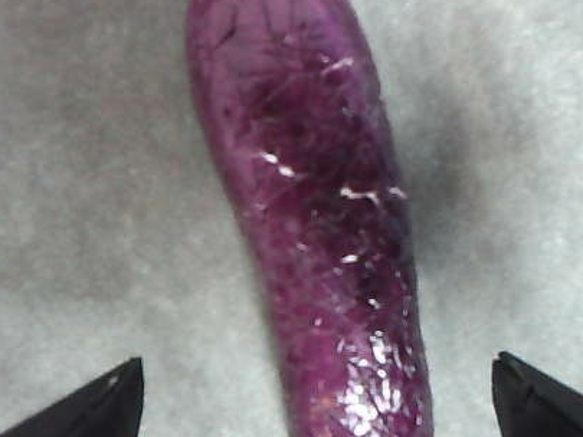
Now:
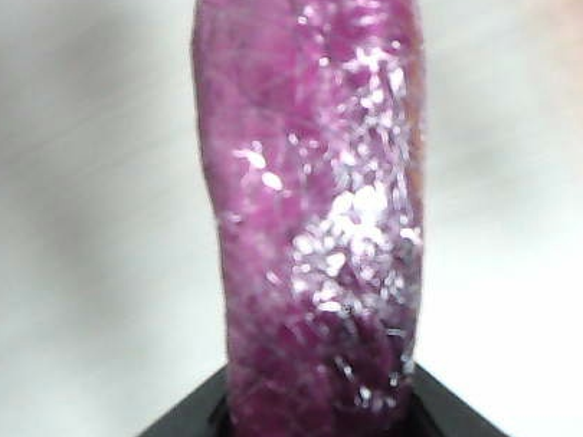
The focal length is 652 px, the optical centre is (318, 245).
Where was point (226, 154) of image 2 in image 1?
moved
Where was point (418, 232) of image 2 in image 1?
moved
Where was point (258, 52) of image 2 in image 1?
moved
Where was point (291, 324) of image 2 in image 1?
moved
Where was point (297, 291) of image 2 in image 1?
moved
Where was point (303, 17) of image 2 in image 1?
moved
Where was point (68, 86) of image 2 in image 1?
out of view
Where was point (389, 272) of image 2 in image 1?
moved
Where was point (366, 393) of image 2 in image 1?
moved
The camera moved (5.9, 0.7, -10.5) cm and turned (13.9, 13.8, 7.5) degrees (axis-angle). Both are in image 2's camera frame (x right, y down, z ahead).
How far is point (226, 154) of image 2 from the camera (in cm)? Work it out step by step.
Same point in image 1: it moved, so can't triangulate
Depth ≈ 8.4 cm
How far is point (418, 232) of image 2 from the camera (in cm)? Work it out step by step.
Same point in image 1: it moved, so can't triangulate
Depth ≈ 9.0 cm
